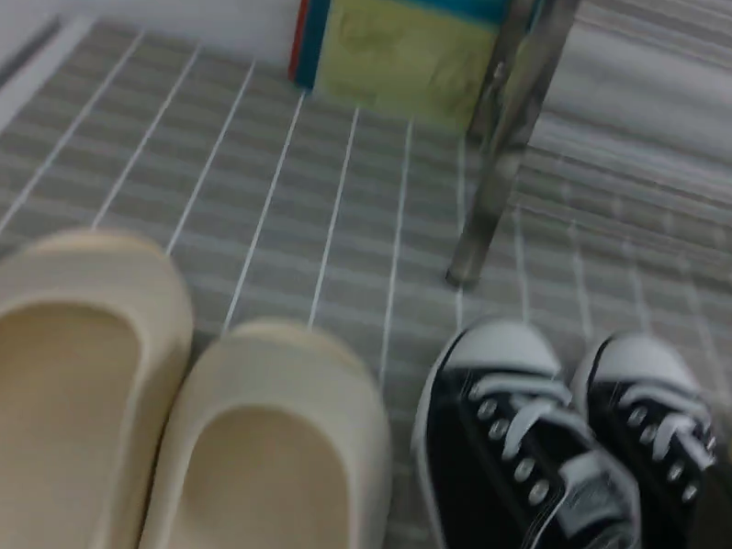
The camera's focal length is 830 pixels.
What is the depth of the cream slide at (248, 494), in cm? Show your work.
True size ≈ 10.4 cm
Opposite edges: (156, 472), (384, 528)
Size in pixels = √((384 - 156)² + (528 - 472)²) = 235 px
Depth = focal length · true size / size in pixels = 830 · 10.4 / 235 = 36.7 cm
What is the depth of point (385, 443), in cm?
41.7
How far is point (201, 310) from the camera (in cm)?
48.3
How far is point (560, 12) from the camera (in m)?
0.457
